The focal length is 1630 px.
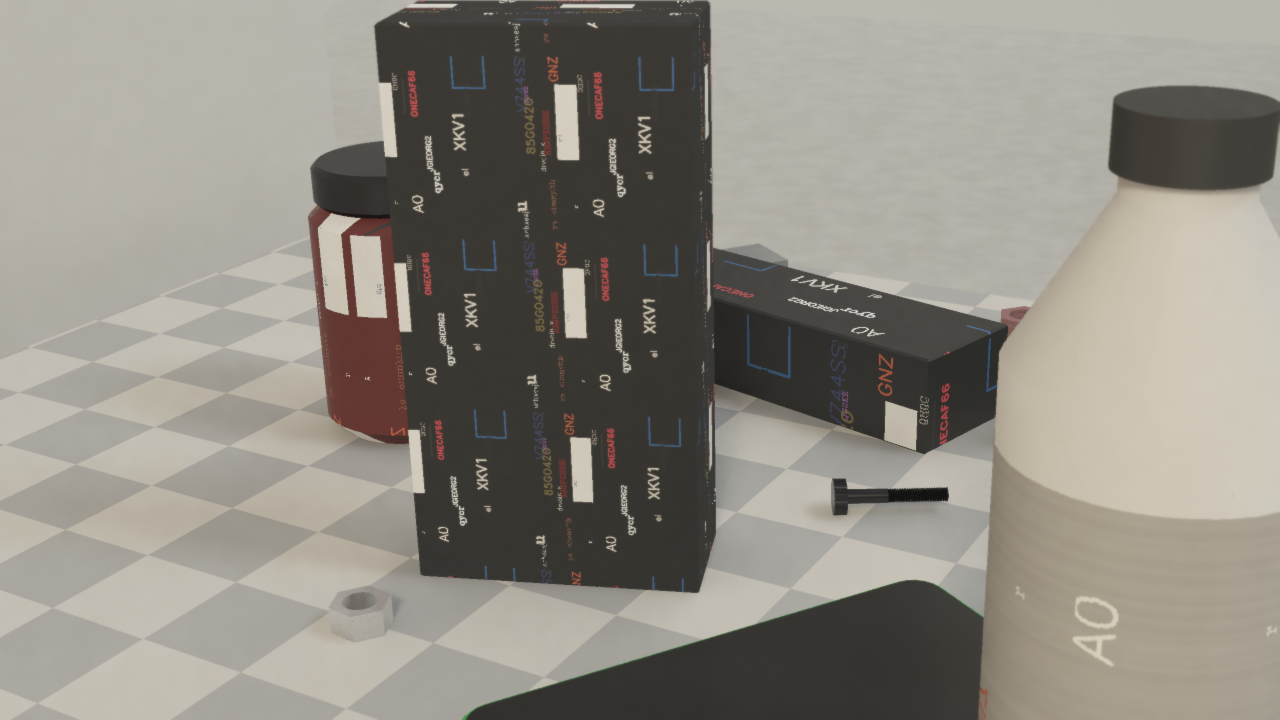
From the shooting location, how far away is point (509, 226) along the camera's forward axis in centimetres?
45.7

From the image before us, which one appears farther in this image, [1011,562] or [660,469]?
[660,469]

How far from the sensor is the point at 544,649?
1.515 feet

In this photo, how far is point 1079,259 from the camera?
316 millimetres

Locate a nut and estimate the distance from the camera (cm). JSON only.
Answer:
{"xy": [361, 613], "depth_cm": 46.6}

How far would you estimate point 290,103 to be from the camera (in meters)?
0.89

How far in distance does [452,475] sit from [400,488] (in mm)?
80

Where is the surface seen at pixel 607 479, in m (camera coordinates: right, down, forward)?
(-0.010, 0.035, 0.480)

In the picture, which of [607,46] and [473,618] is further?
[473,618]

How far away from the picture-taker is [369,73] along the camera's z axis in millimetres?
4642

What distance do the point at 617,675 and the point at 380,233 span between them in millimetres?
201

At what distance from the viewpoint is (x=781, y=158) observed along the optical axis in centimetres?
360.6

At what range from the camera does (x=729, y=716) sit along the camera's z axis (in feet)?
1.36

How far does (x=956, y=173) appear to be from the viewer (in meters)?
3.45

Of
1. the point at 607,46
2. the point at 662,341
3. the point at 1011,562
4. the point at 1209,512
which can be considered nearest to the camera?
the point at 1209,512

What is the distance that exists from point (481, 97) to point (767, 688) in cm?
17.6

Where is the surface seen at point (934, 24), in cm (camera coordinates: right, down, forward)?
(92.8, -105.7, 514.6)

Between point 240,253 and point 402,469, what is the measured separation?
336 mm
